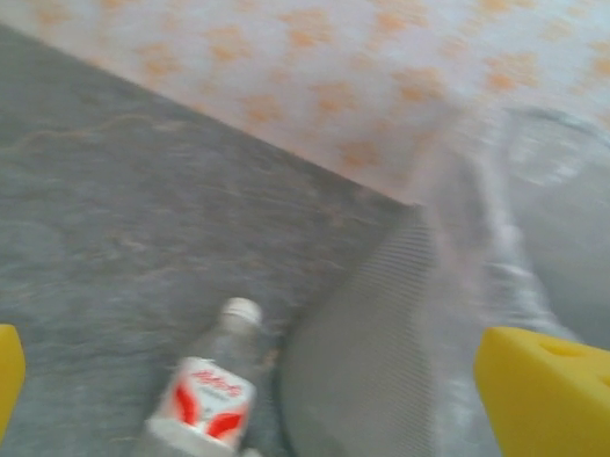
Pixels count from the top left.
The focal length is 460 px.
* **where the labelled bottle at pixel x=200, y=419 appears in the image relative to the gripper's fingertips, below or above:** below
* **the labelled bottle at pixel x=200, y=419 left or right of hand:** left
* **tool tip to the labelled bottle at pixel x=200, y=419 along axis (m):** 0.14
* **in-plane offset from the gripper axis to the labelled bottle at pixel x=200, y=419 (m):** left 0.03 and down 0.22
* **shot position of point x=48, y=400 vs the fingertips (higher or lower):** lower
